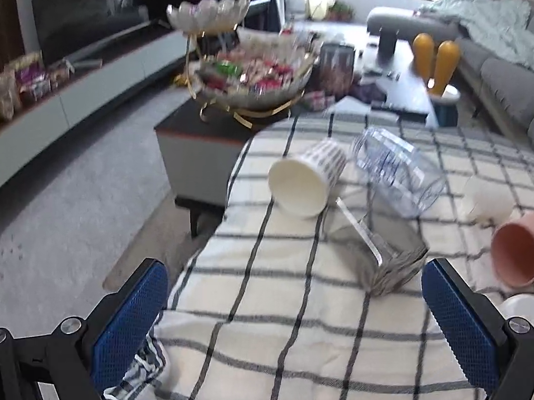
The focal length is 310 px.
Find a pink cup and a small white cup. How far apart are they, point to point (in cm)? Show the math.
Pink cup: at (528, 243), depth ~ 27.5 cm
Small white cup: at (302, 180), depth ~ 33.1 cm
Gap across the image ~ 27.2 cm
Depth gap = 33.1 - 27.5 = 5.6 cm
Straight-line distance = sqrt(gap across the image**2 + depth gap**2) = sqrt(27.2**2 + 5.6**2) = 27.8 cm
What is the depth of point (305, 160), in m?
0.33
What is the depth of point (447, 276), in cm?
9.1
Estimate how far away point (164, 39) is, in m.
1.80
